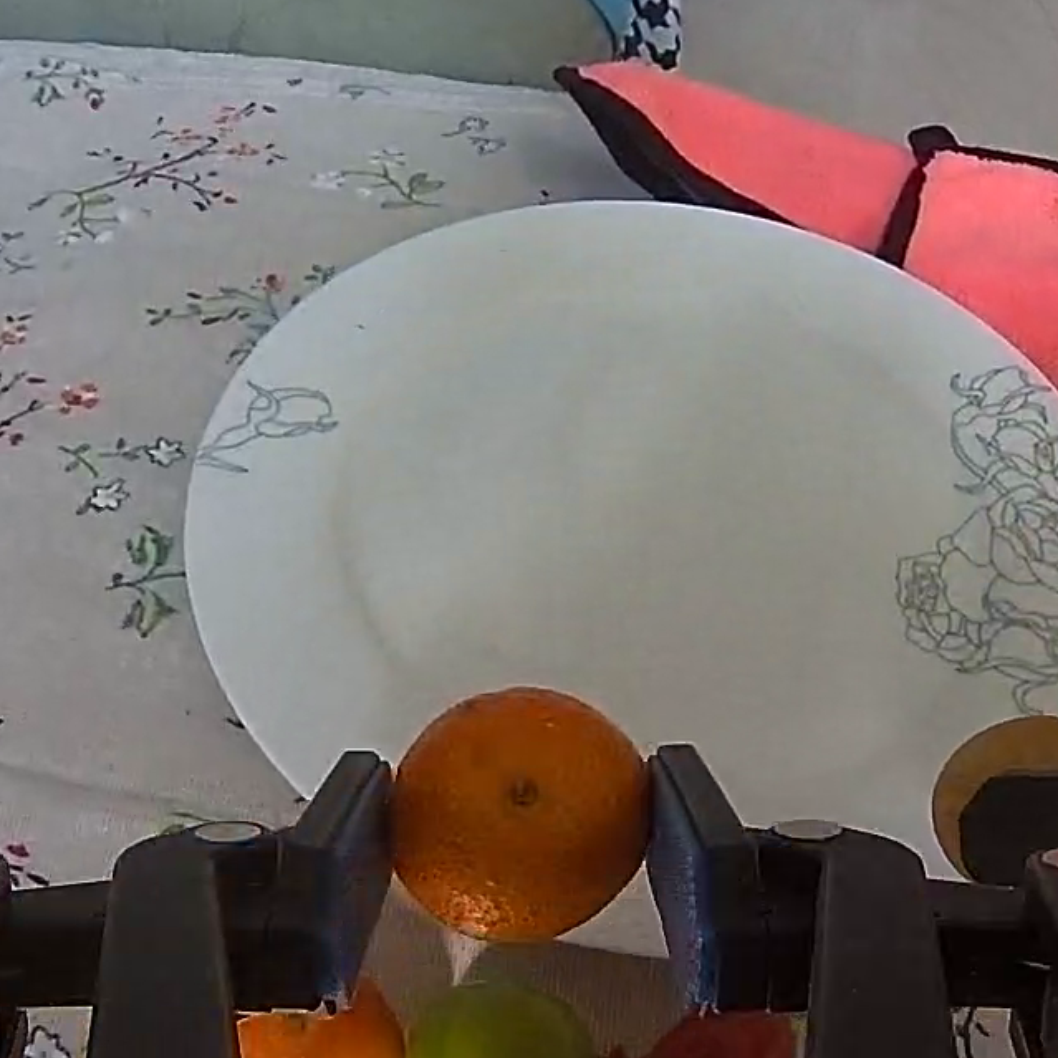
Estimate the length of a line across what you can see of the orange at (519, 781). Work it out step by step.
Physical span ~ 3.0 cm
Opposite edges: (519, 689), (519, 941)
Apparent span = 941 - 689 = 252 px
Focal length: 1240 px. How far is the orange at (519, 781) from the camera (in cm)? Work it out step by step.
Distance from the camera = focal length * physical span / apparent span = 1240 * 3.0 / 252 = 14.8 cm
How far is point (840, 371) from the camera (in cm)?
30.0
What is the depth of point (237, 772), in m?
0.220
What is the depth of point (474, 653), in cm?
23.9
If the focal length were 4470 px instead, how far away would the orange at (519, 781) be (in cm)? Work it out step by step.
Distance from the camera = focal length * physical span / apparent span = 4470 * 3.0 / 252 = 53.2 cm
